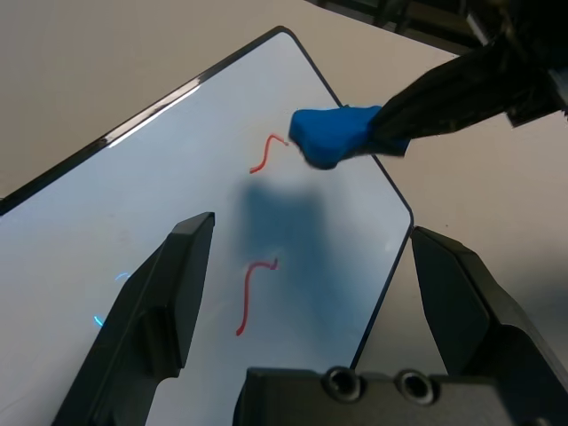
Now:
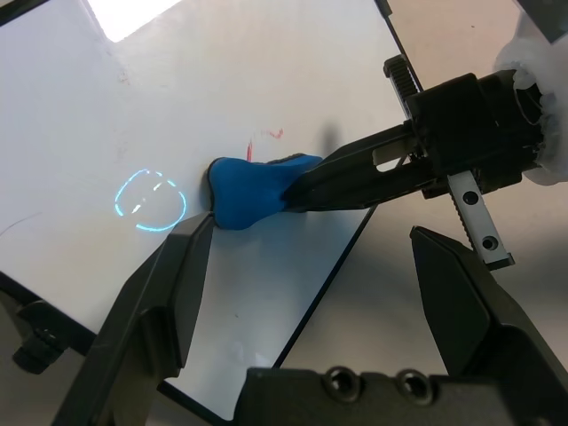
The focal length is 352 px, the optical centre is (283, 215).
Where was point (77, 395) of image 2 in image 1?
on the gripper
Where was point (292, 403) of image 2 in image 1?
on the gripper
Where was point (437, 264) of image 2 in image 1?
on the gripper
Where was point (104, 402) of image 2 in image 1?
on the gripper
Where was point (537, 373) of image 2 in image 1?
on the gripper
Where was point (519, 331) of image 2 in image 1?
on the gripper
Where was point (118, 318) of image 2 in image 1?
on the gripper
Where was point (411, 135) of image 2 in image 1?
moved
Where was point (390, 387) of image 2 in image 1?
on the gripper
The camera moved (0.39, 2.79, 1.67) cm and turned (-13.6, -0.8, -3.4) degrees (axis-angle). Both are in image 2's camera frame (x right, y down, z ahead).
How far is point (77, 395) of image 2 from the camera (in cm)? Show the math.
Same point in image 1: it moves with the camera, so can't triangulate
Estimated depth ≈ 5.9 cm
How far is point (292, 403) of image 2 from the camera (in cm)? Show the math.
Same point in image 1: it moves with the camera, so can't triangulate
Estimated depth ≈ 5.6 cm
